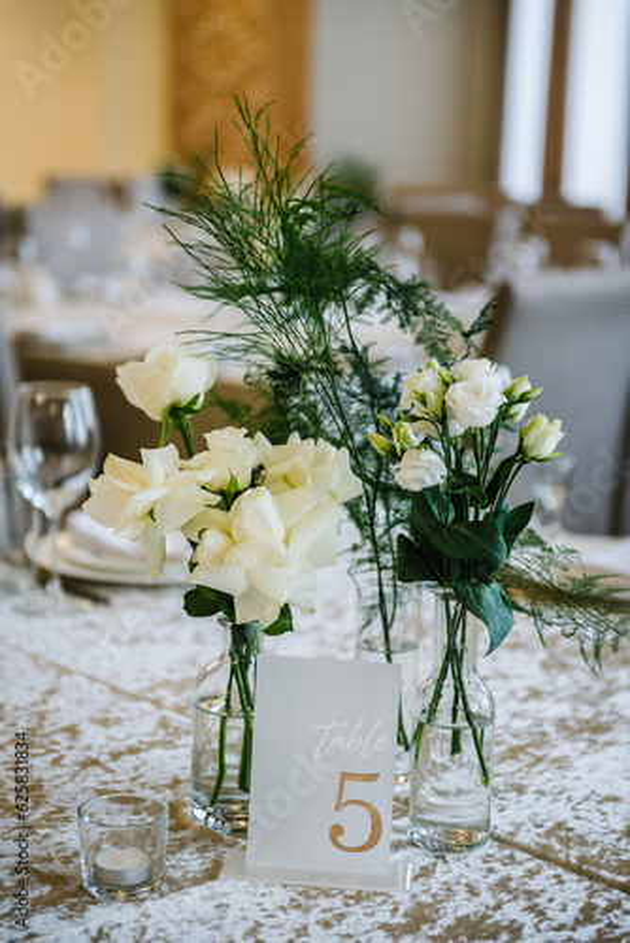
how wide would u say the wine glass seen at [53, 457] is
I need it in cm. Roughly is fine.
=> 8 cm.
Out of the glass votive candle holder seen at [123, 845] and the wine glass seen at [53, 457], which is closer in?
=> The glass votive candle holder.
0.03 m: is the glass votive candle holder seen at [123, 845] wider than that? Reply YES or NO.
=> YES.
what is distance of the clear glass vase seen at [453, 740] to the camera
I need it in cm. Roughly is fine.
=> 127 cm.
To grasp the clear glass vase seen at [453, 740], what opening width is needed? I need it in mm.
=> 50 mm.
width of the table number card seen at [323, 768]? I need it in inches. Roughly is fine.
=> 4 in.
